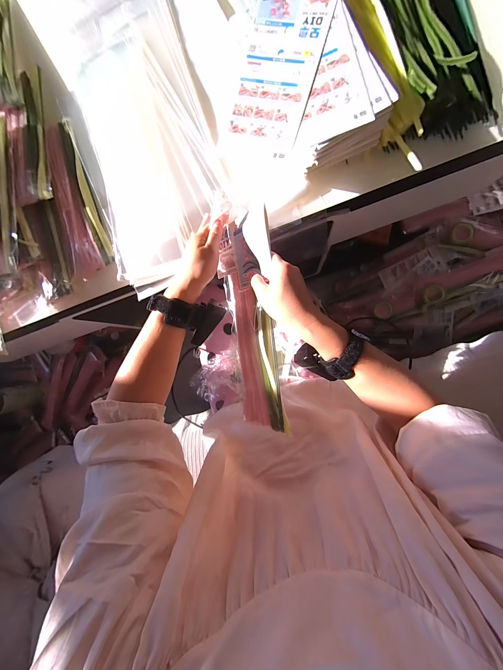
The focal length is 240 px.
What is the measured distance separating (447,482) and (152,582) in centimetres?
27.6

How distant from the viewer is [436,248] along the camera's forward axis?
0.749m

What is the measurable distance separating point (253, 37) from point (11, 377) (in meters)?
1.499

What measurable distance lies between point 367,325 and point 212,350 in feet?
1.790

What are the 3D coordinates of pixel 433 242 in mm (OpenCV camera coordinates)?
(564, -288, 755)

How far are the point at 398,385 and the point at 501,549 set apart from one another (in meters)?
0.156

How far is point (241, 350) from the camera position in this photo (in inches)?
14.67

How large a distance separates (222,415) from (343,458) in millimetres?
241

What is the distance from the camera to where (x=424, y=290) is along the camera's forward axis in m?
0.717

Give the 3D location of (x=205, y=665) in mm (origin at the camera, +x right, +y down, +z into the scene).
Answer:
(-30, 216, 159)

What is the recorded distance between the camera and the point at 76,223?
0.447 meters

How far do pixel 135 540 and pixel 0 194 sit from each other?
58.0 centimetres

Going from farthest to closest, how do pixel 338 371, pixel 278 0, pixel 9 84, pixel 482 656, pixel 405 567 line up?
pixel 9 84 → pixel 278 0 → pixel 338 371 → pixel 405 567 → pixel 482 656

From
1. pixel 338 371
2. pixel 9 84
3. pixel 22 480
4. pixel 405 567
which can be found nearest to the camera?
pixel 405 567

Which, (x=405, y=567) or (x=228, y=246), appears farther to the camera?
(x=228, y=246)

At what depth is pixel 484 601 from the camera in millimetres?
150

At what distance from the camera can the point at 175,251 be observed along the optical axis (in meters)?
0.417

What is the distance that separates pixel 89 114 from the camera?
465 millimetres

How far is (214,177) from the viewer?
1.331 ft

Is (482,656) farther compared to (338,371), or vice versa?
(338,371)

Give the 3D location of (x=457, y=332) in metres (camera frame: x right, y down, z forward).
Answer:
(0.636, -0.007, 0.751)

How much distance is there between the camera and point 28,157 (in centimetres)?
44.5

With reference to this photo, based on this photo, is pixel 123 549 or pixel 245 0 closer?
pixel 123 549
